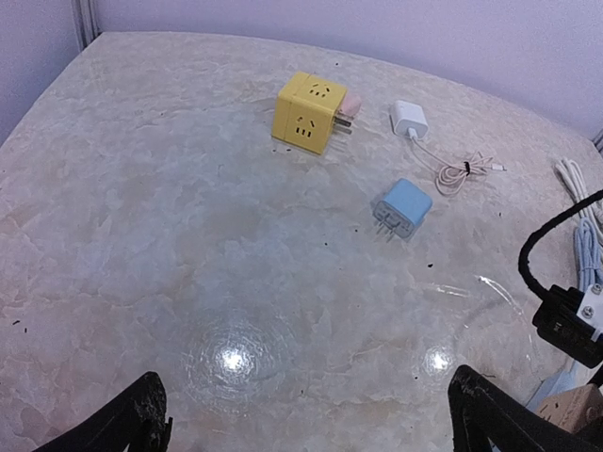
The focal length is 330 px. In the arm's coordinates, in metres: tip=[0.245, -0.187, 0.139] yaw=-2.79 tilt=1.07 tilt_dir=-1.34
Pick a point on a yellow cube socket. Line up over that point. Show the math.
Yellow cube socket: at (308, 103)
Spot straight below the gripper: (265, 410)
Error right in the picture ~ 0.024 m
Error up in the picture ~ 0.256 m
Picture right, in the arm's axes = (cos(yaw), sin(yaw)) = (cos(-2.79), sin(-2.79)) = (-0.939, -0.344)
Picture up, in the arm's axes = (-sin(yaw), cos(yaw)) = (0.344, -0.939)
Move = error right * picture right + error up * picture up = 0.024 * (-0.939, -0.344) + 0.256 * (0.344, -0.939) = (0.066, -0.249) m
Target = tip + move = (0.245, -0.187) + (0.066, -0.249) = (0.311, -0.436) m
Distance to move = sqrt(0.066**2 + (-0.249)**2) = 0.258 m
Lined up to begin with (within 0.02 m)? 0.258 >= 0.02, so no
